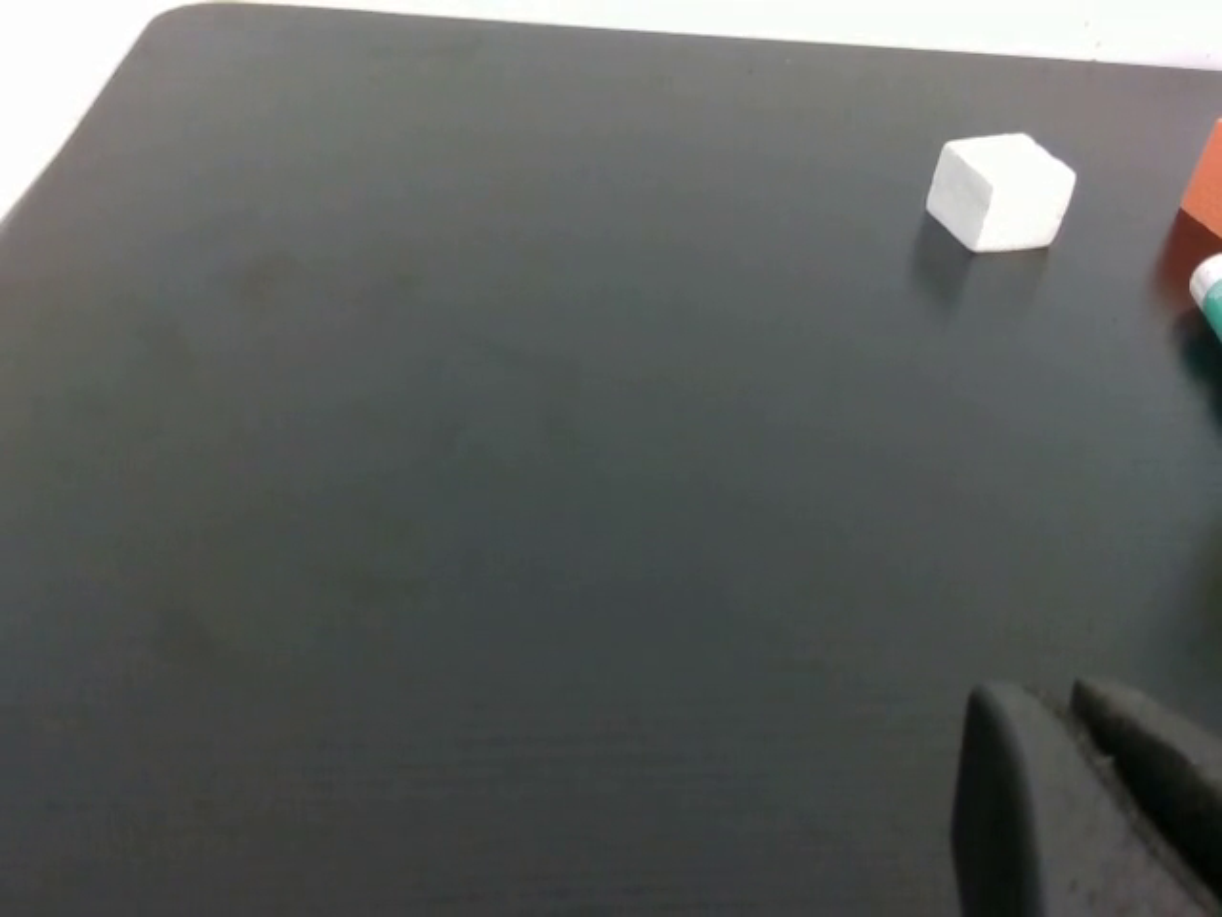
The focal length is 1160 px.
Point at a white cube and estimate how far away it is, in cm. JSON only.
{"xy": [1003, 191], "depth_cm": 39.9}
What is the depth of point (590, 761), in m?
0.227
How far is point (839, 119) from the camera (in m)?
0.498
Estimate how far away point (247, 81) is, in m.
0.471
